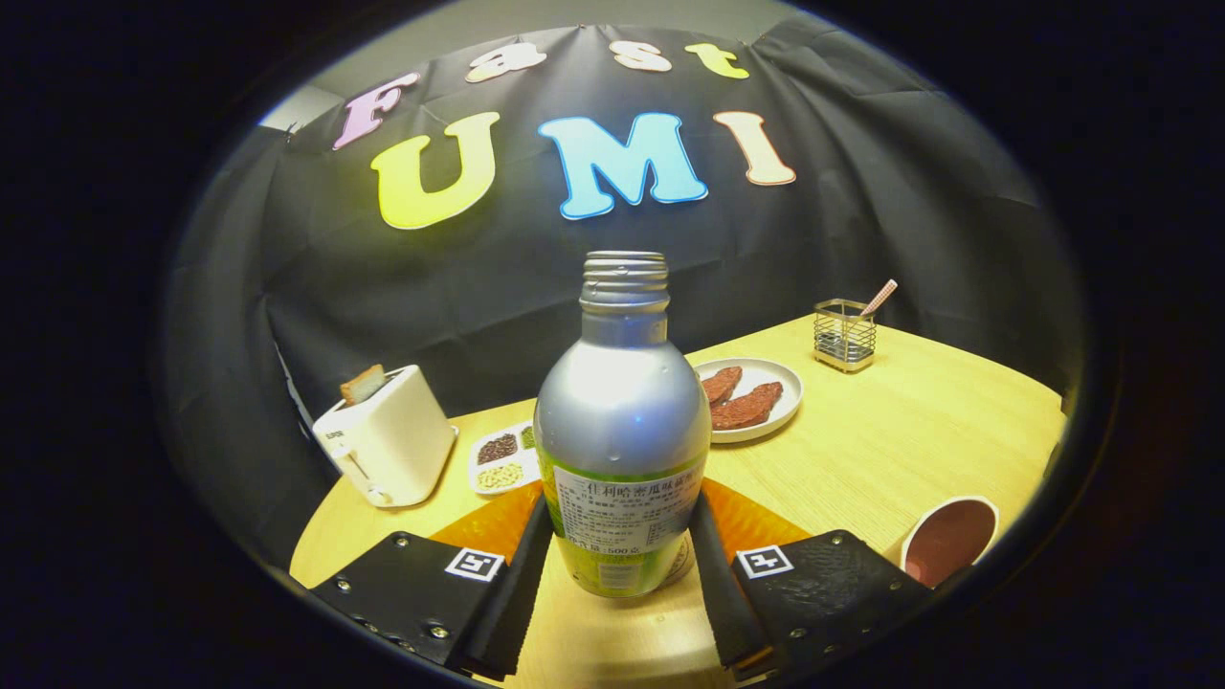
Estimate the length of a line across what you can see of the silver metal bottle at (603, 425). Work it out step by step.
Physical span ≈ 5.6 cm
Edge pixels: (535, 435), (709, 411)
Span in the image = √((709 - 535)² + (435 - 411)²) = 176 px
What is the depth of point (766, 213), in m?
0.648
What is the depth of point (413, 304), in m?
0.513
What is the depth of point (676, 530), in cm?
10.6
